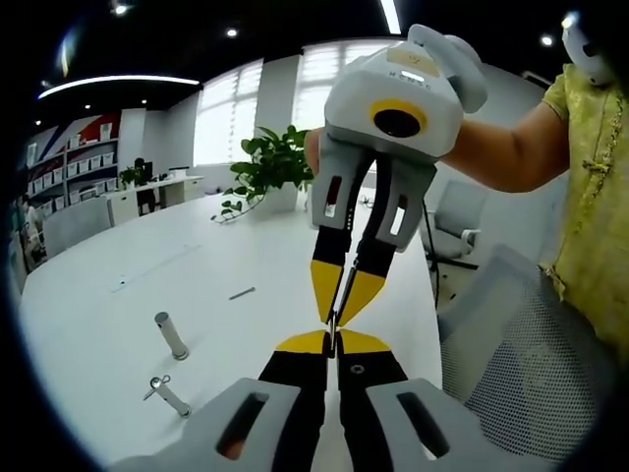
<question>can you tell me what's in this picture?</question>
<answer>two grippers with their tips meeting over a white table that has a few small metal pins and a leafy plant on it, with a person in a yellow top at the right and office shelves in the back.</answer>
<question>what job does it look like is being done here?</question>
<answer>handling small metal pins with two grippers</answer>
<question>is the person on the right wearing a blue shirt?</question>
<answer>no, their top is yellow</answer>
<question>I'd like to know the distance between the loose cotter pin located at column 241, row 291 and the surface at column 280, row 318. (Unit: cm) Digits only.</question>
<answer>9.6</answer>
